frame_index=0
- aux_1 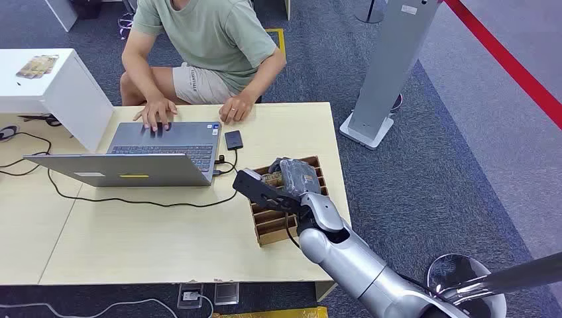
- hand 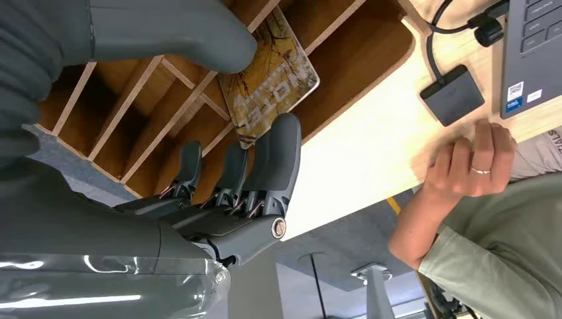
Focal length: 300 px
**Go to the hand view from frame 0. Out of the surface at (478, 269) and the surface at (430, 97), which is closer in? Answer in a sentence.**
The surface at (430, 97) is the nearer one.

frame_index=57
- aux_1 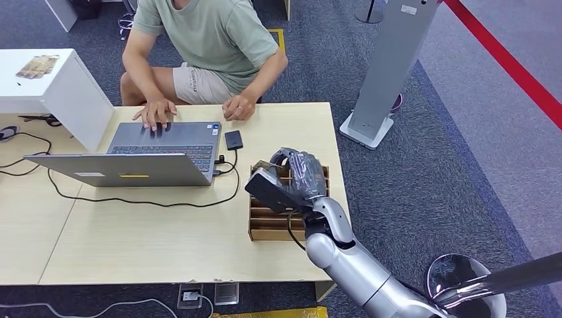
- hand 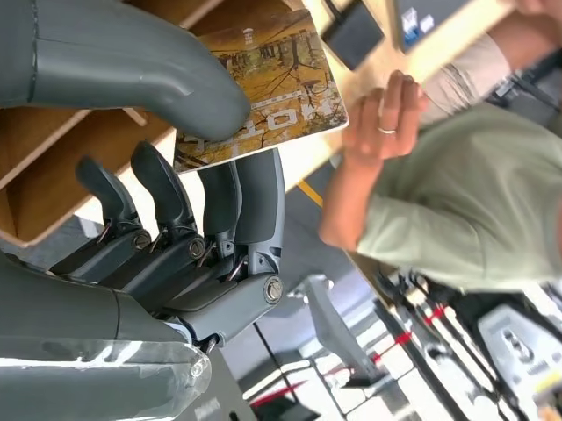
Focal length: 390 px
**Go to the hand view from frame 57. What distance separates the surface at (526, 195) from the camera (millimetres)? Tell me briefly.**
Roughly 686mm from the viewpoint.

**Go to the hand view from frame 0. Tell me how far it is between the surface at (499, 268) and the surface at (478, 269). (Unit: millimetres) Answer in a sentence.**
My estimate is 37mm.

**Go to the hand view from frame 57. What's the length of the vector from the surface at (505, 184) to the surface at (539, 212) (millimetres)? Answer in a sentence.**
I'd say 73mm.

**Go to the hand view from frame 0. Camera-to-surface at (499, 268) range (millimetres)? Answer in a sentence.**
I'd say 504mm.

